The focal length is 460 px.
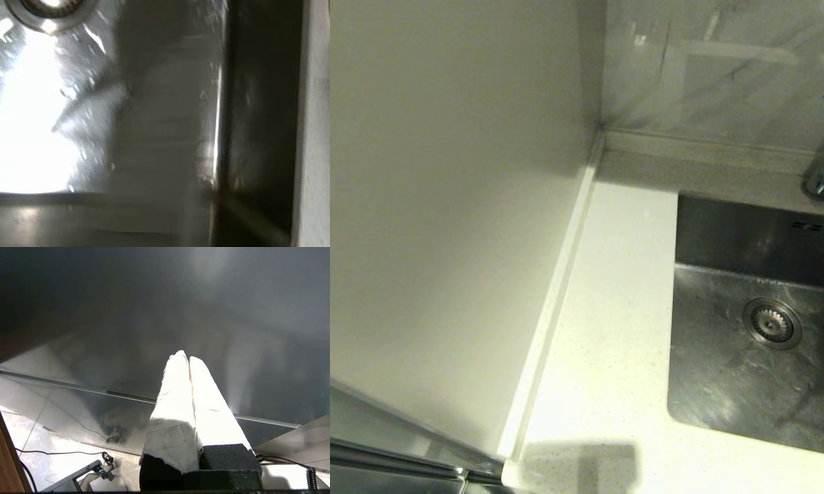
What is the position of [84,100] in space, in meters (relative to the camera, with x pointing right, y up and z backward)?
(-0.105, 0.032, -0.629)

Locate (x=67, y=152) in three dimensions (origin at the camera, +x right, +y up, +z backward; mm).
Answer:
(-125, -37, -627)

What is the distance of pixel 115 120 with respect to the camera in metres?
0.64

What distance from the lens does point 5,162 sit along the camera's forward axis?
613 mm

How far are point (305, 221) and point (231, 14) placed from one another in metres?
0.33

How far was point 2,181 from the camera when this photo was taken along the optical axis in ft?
2.01

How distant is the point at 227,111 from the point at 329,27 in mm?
236

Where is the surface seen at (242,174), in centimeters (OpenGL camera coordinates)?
(10.3, -6.6, -59.5)

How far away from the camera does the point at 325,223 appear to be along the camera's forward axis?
17.66 inches

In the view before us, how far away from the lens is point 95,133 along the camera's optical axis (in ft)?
2.08

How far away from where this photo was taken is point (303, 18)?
1.493 feet

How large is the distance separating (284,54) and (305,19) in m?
0.05

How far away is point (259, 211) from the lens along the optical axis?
53.4 centimetres

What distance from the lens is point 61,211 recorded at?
23.33 inches

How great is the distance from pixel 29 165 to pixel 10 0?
21.4 centimetres

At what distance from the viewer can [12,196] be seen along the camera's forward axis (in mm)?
612
